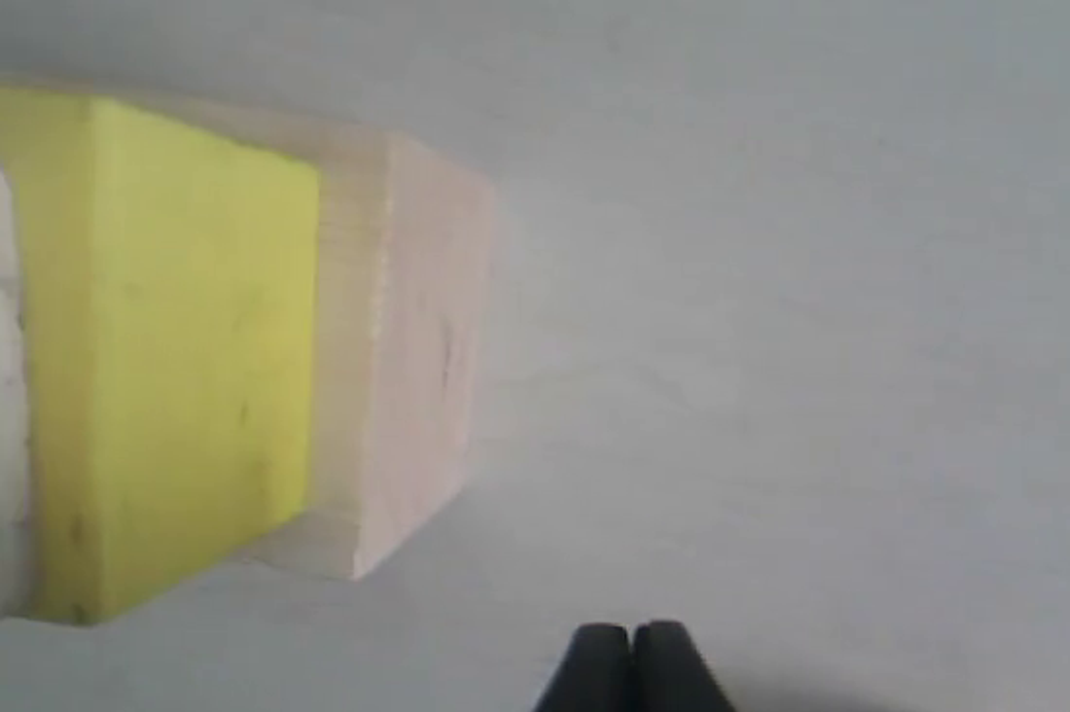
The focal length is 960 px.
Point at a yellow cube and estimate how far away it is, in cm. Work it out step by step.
Position in the image: (166, 234)
Edges: (159, 117), (159, 590)
Apparent span = 590 - 117 = 473 px
Physical span ≈ 6.0 cm
Distance from the camera = focal length × physical span / apparent span = 960 × 6.0 / 473 = 12.2 cm
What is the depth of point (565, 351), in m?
0.246
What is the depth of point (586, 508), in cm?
25.1
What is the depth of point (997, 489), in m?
0.240
